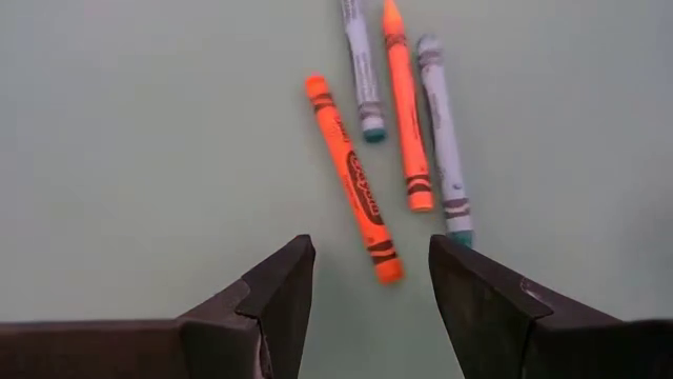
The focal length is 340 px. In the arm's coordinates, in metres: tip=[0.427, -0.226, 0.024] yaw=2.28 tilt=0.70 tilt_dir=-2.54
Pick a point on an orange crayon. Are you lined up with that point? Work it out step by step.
Orange crayon: at (352, 176)
Where the gripper would land, going straight down: (367, 257)
Gap right in the image ≈ -0.005 m
Gap up in the image ≈ 0.028 m
Image right, in the arm's axes = (cos(yaw), sin(yaw)) = (cos(2.28), sin(2.28)) = (-0.651, 0.759)
Image up, in the arm's axes = (-sin(yaw), cos(yaw)) = (-0.759, -0.651)
Move = gap right × image right + gap up × image up = -0.005 × (-0.651, 0.759) + 0.028 × (-0.759, -0.651) = (-0.018, -0.022) m
Goal = tip + move = (0.427, -0.226) + (-0.018, -0.022) = (0.409, -0.248) m
Distance to move = √((-0.018)² + (-0.022)²) = 0.028 m
Lined up (within 0.02 m)? 0.028 ≥ 0.02, so no
